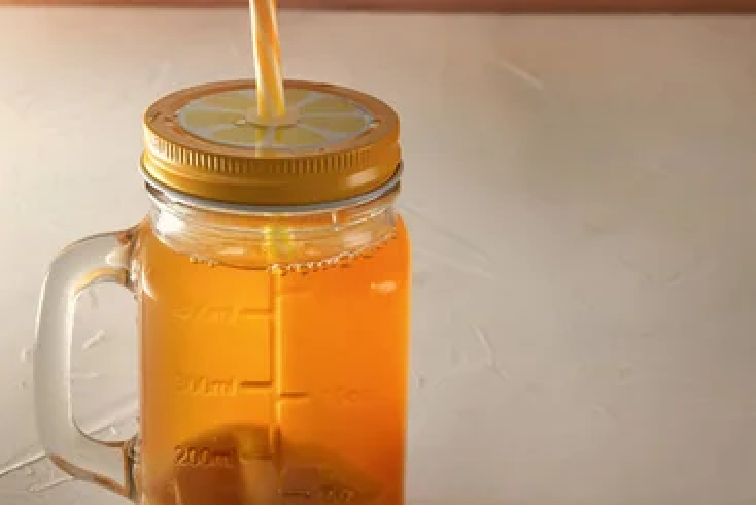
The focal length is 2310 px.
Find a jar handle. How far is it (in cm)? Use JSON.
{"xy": [56, 359], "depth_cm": 68.5}
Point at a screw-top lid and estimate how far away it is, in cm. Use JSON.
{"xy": [272, 147], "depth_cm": 63.3}
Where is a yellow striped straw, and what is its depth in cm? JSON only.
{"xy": [262, 5], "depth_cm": 65.3}
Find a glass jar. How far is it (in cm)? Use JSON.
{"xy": [254, 339], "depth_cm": 66.0}
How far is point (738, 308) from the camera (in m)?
0.879
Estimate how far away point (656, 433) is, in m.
0.777
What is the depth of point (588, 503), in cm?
73.0
